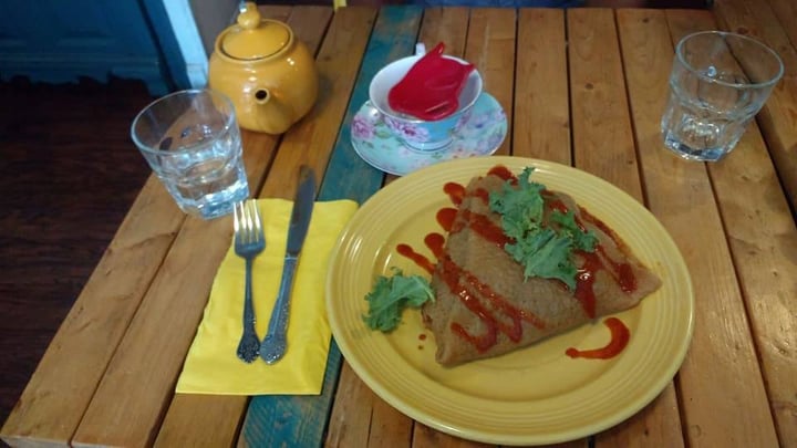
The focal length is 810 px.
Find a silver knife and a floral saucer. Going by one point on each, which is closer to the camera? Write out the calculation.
Silver knife: pixel (289, 269), depth ≈ 68.9 cm
Floral saucer: pixel (414, 159), depth ≈ 79.1 cm
Comparison: 68.9 < 79.1
Closer to the camera: silver knife
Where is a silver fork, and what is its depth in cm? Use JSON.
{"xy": [248, 253], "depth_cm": 70.6}
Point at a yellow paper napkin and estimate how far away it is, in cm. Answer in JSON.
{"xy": [266, 281], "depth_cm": 68.8}
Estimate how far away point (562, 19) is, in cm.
98.7
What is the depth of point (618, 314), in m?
0.641
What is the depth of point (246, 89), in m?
0.796
